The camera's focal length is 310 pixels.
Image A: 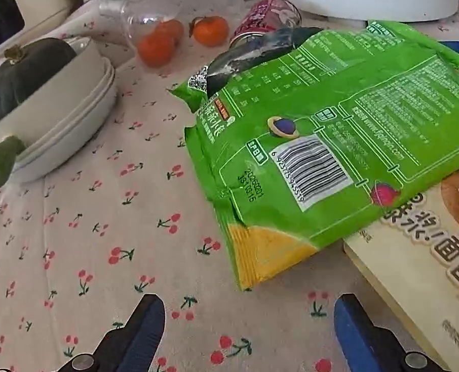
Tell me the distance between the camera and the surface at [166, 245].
About 16.2 centimeters from the camera.

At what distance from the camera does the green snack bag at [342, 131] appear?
13.1 centimeters or so.

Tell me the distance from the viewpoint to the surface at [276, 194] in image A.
It's roughly 12.8 centimeters from the lens.

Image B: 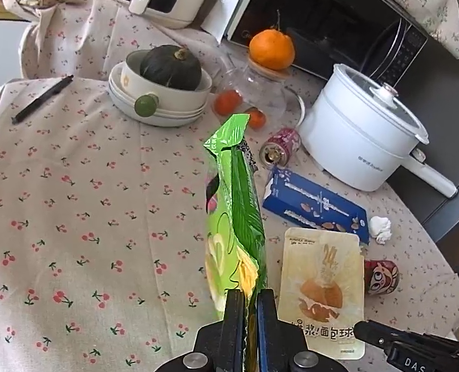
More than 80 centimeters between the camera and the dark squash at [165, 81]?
No.

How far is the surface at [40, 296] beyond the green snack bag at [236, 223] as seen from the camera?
About 8.5 centimeters further away.

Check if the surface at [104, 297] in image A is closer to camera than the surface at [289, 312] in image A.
No.

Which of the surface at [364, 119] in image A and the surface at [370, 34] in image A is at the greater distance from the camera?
Probably the surface at [370, 34] in image A.

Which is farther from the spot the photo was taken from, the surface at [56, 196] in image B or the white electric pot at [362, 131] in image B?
The white electric pot at [362, 131] in image B is deeper.

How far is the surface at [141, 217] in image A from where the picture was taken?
I'd estimate 18.2 centimeters.

